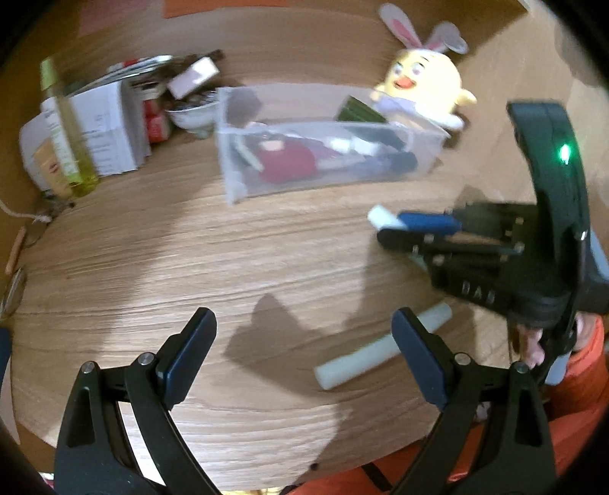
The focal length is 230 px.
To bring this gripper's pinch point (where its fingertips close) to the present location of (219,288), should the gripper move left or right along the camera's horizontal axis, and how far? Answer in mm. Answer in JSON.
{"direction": "left", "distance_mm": 62}

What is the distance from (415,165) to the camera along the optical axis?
9.88 inches

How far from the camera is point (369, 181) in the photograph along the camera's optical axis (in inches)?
10.00

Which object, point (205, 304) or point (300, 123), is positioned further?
point (300, 123)

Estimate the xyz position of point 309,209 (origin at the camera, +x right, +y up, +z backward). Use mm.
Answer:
(5, 35, -221)

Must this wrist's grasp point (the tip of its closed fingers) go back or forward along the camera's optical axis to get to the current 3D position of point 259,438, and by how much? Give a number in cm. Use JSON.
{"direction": "back", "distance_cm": 3.0}

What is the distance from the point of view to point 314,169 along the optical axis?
21.8cm

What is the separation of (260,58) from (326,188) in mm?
289

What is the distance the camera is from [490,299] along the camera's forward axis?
3.29 inches

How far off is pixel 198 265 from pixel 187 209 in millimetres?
71

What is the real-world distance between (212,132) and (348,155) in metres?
0.230

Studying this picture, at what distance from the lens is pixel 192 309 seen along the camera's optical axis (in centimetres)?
14.9

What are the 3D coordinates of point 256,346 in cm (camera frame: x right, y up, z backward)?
(-3.1, -6.5, -13.9)

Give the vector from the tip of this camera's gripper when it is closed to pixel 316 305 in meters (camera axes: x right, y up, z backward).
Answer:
(0.009, -0.007, -0.030)

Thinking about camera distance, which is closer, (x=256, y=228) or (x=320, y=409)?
(x=320, y=409)

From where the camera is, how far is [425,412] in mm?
112

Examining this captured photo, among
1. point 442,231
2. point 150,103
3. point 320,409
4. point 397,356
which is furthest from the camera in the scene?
point 150,103

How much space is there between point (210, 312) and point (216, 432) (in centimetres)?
7.9

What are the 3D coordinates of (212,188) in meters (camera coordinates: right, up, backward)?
(-0.097, 0.062, -0.231)

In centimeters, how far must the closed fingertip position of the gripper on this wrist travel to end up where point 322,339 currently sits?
3.3

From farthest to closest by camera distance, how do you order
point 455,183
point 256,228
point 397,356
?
point 455,183 > point 256,228 > point 397,356

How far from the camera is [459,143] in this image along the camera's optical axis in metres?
0.356

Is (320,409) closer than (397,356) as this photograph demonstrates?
Yes

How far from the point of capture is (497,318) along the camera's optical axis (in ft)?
0.510

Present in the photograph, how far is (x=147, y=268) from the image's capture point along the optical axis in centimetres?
16.5

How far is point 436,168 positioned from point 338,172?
19.1cm

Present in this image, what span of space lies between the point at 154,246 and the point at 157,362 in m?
0.147
